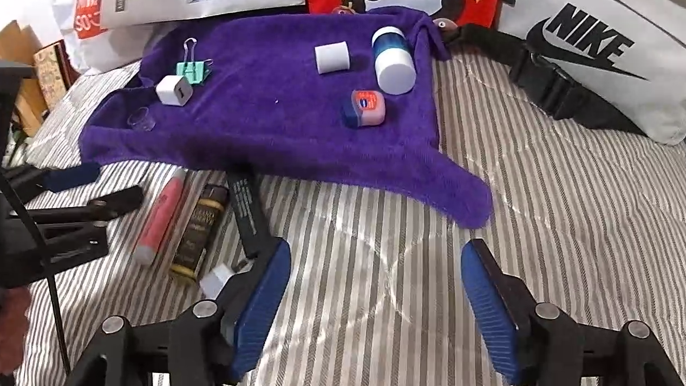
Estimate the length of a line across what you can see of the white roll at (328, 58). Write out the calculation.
Actual span ~ 3.4 cm
Edge pixels: (315, 60), (349, 55)
Apparent span = sqrt((349 - 315)**2 + (60 - 55)**2) = 34 px
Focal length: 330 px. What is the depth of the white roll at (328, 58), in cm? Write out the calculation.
Distance from the camera = focal length * actual span / apparent span = 330 * 3.4 / 34 = 33.0 cm
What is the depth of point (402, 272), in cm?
20.0
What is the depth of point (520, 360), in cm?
6.2
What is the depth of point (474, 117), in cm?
29.5
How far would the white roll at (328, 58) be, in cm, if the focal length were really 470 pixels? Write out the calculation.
Distance from the camera = focal length * actual span / apparent span = 470 * 3.4 / 34 = 47.0 cm
